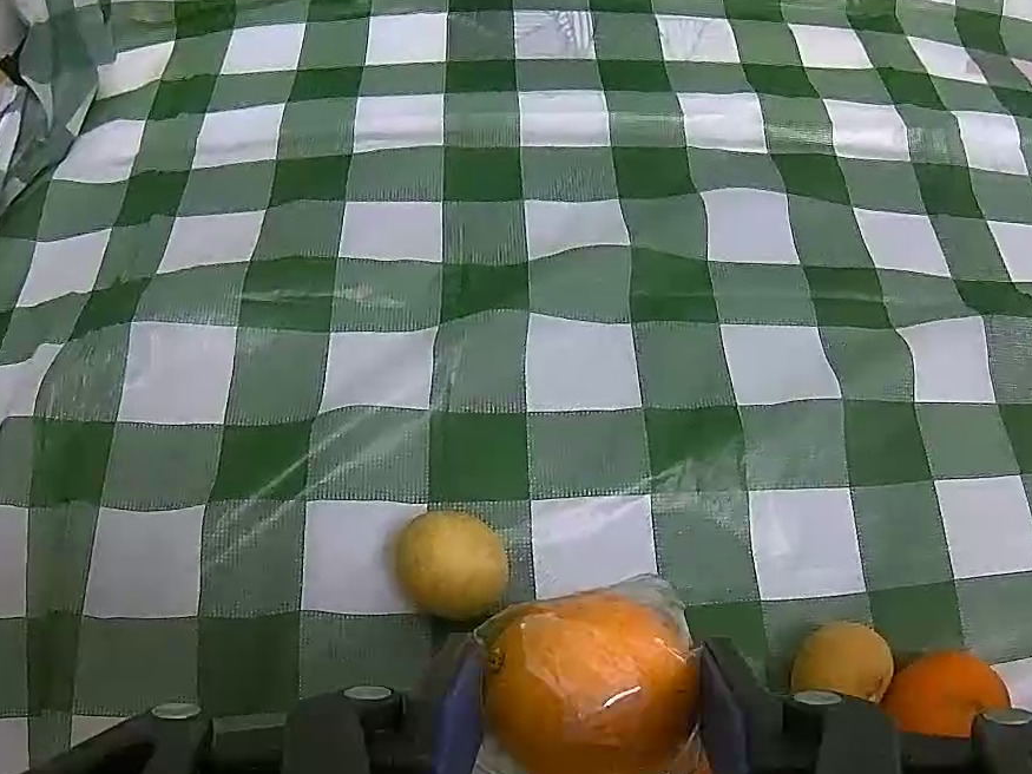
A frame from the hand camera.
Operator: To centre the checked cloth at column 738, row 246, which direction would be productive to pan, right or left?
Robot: right
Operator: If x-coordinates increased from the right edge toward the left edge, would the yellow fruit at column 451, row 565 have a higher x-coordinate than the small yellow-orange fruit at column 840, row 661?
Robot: yes
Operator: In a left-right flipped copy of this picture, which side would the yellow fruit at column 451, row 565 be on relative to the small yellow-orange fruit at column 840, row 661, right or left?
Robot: right
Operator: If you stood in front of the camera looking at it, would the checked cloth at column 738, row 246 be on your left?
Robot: yes
